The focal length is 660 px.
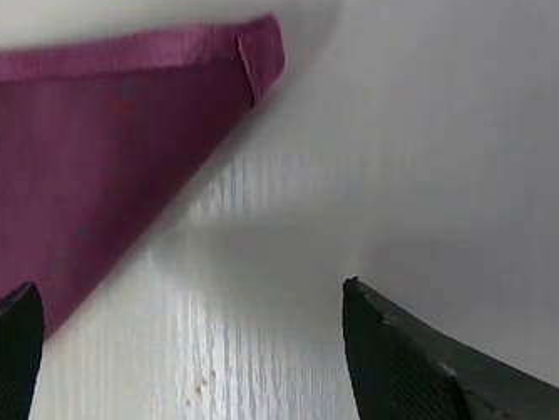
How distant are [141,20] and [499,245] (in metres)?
0.101

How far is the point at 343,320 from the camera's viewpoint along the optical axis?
156mm

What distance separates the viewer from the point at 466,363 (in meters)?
0.102

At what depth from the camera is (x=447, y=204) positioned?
0.146 meters

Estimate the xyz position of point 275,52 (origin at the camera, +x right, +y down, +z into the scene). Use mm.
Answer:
(-1, -36, 151)

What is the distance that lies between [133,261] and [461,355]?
0.097m

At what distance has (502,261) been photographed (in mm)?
143

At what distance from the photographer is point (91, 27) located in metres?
0.170

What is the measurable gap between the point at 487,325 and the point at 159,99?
0.093m

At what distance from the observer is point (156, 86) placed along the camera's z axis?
16.4 centimetres

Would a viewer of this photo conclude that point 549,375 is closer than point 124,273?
Yes

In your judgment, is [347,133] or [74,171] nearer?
[347,133]

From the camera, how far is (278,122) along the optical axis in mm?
156

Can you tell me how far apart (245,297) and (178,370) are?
30mm

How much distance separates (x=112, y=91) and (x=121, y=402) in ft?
0.286

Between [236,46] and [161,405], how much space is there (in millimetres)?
98

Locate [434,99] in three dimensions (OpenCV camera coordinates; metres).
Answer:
(0.032, -0.023, 0.144)

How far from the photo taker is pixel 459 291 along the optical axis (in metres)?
0.147

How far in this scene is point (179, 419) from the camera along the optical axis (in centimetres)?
17.6

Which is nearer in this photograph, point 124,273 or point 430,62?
point 430,62

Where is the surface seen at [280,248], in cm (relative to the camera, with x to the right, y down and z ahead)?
(0.0, 0.9, 16.0)
